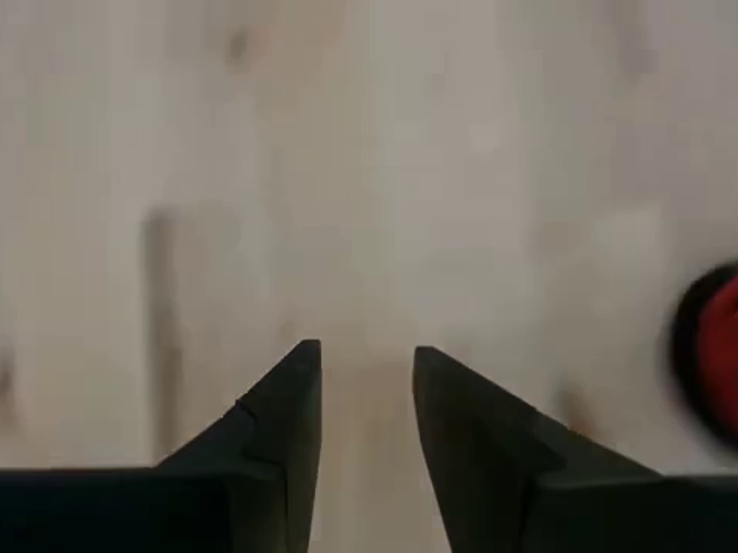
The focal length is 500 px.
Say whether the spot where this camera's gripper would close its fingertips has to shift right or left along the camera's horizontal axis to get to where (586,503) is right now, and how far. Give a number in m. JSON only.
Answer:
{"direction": "right", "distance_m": 0.021}

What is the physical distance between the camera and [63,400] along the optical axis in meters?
0.151

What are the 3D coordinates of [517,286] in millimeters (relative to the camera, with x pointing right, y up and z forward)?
(47, -3, 163)

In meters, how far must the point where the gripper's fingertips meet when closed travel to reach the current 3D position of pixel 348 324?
0.050

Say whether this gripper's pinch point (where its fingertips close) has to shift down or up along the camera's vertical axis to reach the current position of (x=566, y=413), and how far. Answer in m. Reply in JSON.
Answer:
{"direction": "down", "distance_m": 0.023}

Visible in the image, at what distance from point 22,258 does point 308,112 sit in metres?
0.108

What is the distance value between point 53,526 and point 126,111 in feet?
0.530

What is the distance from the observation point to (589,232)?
167mm

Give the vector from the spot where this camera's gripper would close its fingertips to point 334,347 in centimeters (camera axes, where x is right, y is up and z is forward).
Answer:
(-1.2, -0.3, 4.8)

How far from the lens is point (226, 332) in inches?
6.17

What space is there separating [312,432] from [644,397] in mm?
123

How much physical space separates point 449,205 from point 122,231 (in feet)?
0.355

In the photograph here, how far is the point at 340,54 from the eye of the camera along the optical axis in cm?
17.0

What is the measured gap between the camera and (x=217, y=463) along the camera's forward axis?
0.057 meters

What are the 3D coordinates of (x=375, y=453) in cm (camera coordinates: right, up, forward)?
(0.2, -5.5, 15.5)

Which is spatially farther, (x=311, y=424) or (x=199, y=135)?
(x=199, y=135)

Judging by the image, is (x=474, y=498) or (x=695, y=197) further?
(x=695, y=197)

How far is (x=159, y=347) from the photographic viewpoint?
155mm

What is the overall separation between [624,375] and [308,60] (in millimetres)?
145

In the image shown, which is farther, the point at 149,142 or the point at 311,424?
the point at 149,142

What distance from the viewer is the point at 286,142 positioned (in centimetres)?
16.5

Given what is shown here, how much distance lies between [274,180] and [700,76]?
0.145 m

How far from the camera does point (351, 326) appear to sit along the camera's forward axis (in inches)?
6.26

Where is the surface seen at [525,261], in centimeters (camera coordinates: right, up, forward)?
(4.9, 0.5, 16.4)

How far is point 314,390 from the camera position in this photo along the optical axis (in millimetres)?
83
